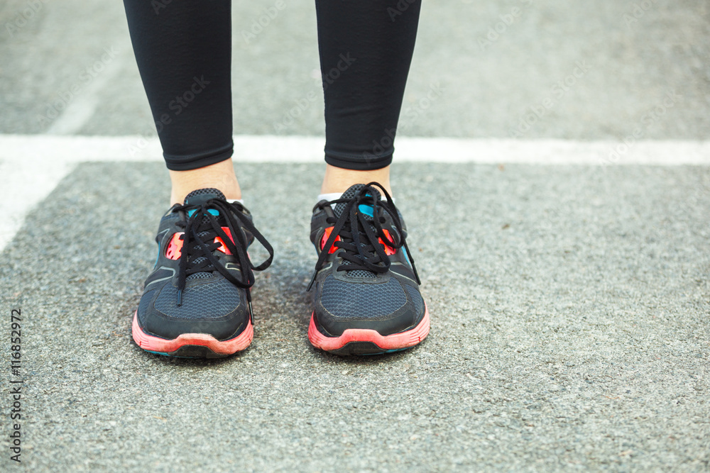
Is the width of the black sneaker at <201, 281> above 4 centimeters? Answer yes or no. Yes.
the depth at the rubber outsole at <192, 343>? Roughly 80.2 centimeters.
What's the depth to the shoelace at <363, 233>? Roughly 86.9 centimeters.
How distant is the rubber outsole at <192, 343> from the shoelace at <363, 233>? Roughly 18.6 centimeters.
